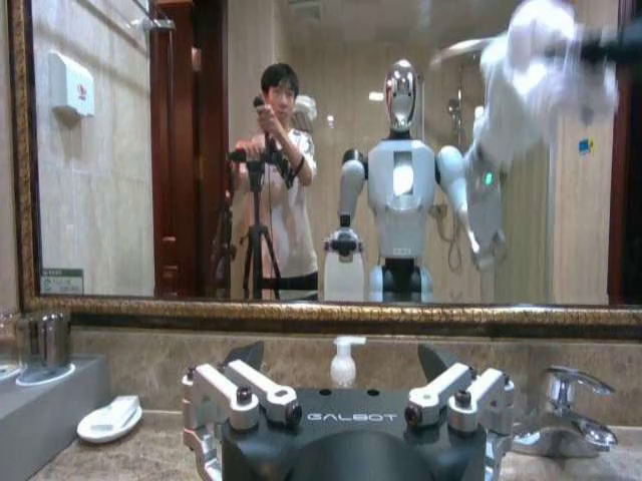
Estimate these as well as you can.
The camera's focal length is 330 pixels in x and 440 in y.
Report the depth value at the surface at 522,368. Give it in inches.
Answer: 20.4 in
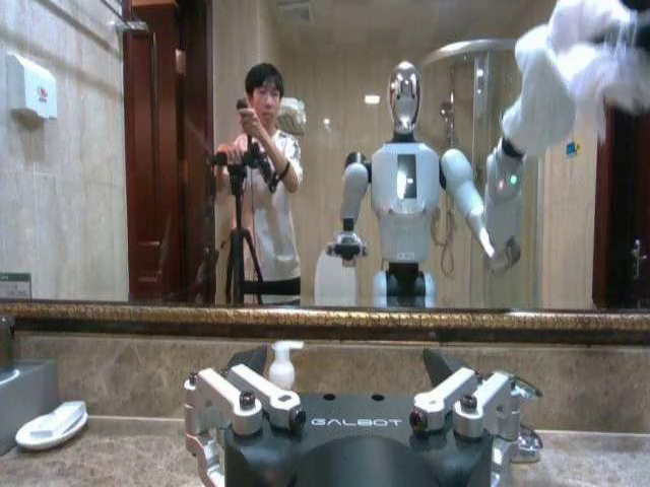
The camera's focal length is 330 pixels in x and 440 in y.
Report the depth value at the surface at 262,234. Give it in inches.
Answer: 47.3 in
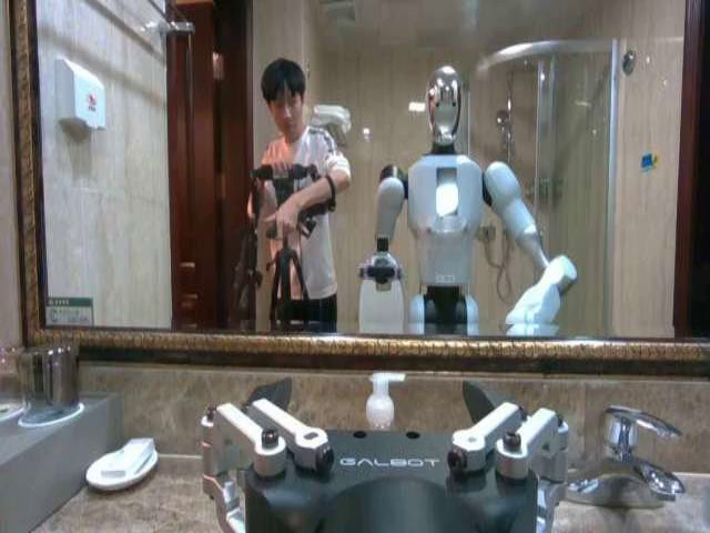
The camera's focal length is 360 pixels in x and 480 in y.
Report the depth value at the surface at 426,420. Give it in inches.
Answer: 20.6 in
